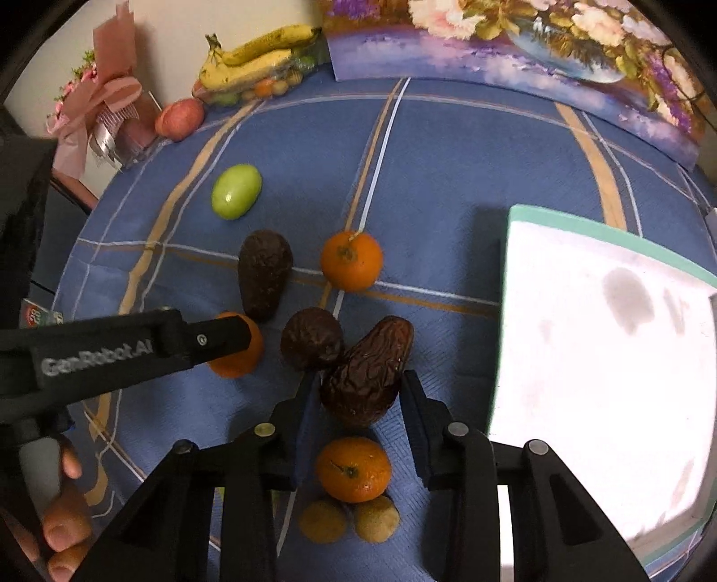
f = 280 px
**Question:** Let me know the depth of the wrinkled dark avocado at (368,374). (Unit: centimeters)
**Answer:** 11.2

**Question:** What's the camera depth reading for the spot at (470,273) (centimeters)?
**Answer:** 15.5

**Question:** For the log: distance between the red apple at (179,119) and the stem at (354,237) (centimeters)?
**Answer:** 40.8

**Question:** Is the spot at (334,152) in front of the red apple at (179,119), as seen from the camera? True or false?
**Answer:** True

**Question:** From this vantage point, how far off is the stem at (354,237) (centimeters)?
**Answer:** 14.6

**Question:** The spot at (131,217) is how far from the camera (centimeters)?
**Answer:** 27.6

